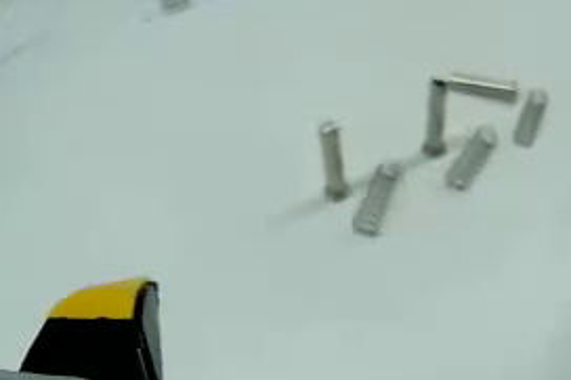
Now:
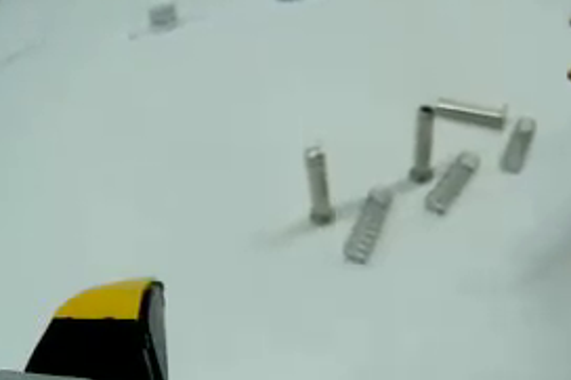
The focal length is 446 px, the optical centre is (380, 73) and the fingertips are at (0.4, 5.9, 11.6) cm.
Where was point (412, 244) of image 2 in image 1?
[426, 219]
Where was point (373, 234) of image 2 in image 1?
[382, 206]
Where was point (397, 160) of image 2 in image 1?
[409, 134]
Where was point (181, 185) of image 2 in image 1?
[192, 168]
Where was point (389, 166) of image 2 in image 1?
[400, 140]
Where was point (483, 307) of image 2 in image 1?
[496, 284]
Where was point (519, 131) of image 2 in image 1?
[531, 104]
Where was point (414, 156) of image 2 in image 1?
[427, 130]
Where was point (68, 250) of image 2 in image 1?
[76, 241]
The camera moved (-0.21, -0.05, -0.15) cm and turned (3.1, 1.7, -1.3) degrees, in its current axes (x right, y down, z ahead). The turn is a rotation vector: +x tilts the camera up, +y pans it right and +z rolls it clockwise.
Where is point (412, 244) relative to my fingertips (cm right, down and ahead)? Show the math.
Match in image 1: (426, 219)
Lens distortion: small
With the camera's turn undone = (426, 219) rotated by (-3.1, -1.7, 1.3) degrees = (410, 247)
Shift in y = 247 − 244 = 3 px, too small to triangulate
Depth ≈ 25.9 cm
Right of the camera ≈ 2.0 cm
Down from the camera ≈ 10.5 cm
Offset = (right, down, depth) − fingertips = (2.0, 10.5, 25.9) − (0.4, 5.9, 11.6) = (1.6, 4.6, 14.3) cm
Between the fingers? no
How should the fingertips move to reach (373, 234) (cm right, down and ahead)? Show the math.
Match in image 1: (382, 206)
Lens distortion: small
With the camera's turn undone = (382, 206) rotated by (-3.1, -1.7, 1.3) degrees = (365, 233)
Shift in x = 365 − 373 = -8 px, too small to triangulate
Depth ≈ 26.3 cm
Right of the camera ≈ -0.4 cm
Down from the camera ≈ 10.0 cm
Offset = (right, down, depth) − fingertips = (-0.4, 10.0, 26.3) − (0.4, 5.9, 11.6) = (-0.8, 4.1, 14.7) cm
Between the fingers? no
